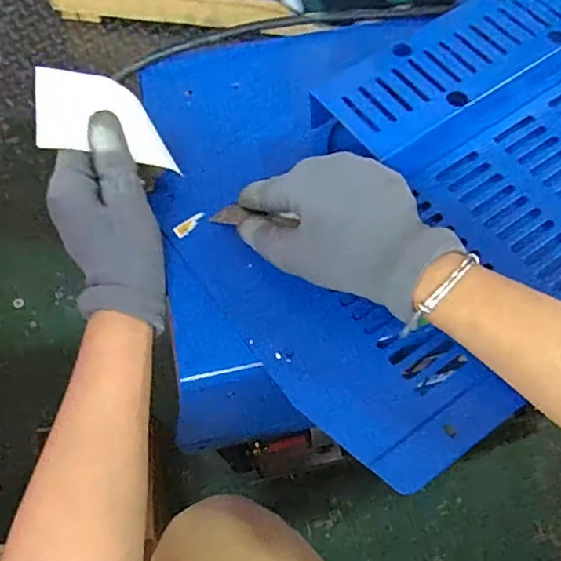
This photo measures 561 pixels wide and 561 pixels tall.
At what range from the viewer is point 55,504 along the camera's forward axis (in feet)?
0.879

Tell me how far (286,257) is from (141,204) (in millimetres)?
108

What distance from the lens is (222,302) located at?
1.202ft

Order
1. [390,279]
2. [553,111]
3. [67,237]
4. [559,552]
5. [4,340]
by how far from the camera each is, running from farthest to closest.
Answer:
[4,340] → [559,552] → [553,111] → [67,237] → [390,279]

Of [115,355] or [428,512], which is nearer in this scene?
[115,355]

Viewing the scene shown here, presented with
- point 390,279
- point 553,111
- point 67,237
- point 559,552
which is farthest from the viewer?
point 559,552

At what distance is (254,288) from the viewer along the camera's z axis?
36.8 cm

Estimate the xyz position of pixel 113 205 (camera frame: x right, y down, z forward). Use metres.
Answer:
(-0.104, -0.045, 0.346)

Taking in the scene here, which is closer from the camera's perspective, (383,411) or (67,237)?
(383,411)

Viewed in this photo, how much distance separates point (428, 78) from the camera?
39.1 cm

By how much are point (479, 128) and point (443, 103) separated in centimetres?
4.1

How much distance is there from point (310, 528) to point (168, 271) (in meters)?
0.523

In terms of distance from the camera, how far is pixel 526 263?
1.185 feet

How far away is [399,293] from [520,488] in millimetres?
618

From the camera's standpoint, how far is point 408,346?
33.6 centimetres

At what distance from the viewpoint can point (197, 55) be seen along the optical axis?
0.476 m

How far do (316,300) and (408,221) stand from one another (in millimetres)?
84

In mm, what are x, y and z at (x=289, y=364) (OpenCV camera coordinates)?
(7, 55, 340)

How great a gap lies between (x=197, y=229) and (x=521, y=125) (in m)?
0.264

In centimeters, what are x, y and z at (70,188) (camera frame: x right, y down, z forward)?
(-13.5, -5.8, 36.1)

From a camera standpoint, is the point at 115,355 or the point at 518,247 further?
the point at 518,247

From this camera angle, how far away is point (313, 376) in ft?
1.109

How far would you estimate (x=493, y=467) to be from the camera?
0.762 m
